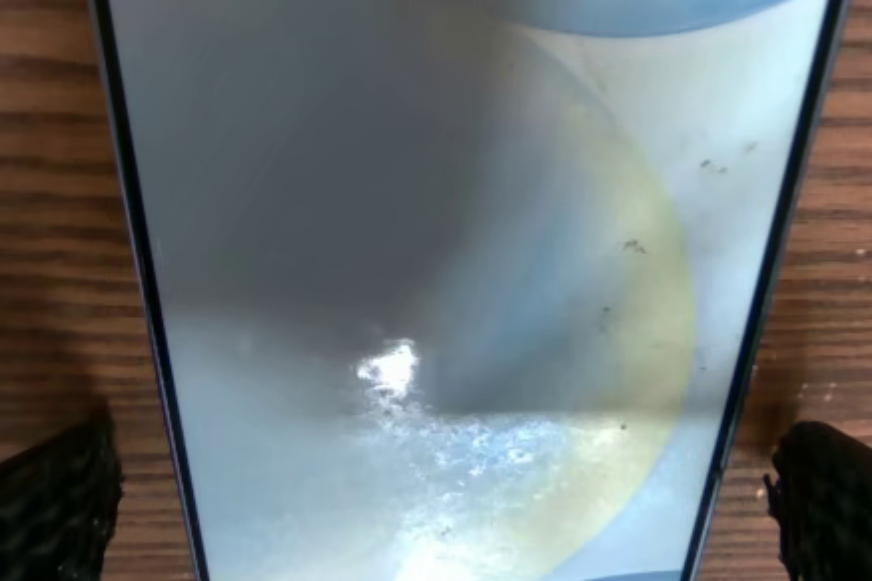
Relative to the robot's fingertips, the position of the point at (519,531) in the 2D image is lower.
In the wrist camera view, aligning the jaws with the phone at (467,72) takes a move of 0.2 inches right and 2.2 inches up.
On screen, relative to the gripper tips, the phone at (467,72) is higher.
